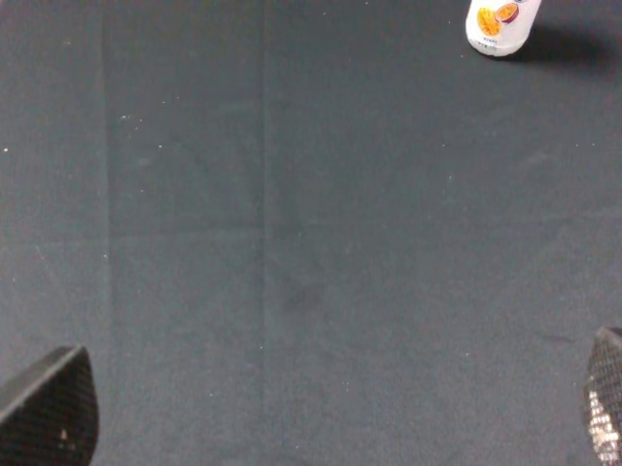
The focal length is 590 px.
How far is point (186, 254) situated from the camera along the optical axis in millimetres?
382

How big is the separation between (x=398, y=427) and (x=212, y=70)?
0.300 m

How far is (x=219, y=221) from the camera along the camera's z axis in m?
0.395

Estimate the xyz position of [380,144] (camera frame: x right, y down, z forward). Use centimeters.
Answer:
(5.1, -6.2, 42.9)

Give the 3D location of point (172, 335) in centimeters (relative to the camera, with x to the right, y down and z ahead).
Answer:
(-8.2, 6.3, 35.4)

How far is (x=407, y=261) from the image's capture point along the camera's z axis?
0.380 m

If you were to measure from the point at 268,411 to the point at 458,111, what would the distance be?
0.259m

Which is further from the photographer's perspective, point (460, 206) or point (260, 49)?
point (260, 49)

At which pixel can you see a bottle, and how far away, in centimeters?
[498, 21], 44.4 centimeters

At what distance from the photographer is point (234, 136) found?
0.432 m

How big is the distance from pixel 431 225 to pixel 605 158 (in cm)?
14.0

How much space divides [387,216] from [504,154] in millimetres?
102

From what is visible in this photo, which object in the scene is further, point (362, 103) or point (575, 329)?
point (362, 103)

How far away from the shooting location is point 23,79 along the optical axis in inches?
18.08

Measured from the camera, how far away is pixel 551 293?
36.9cm

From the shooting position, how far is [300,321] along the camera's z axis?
14.12 inches

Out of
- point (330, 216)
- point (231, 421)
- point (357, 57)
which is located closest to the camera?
point (231, 421)

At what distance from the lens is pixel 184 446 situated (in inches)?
12.69
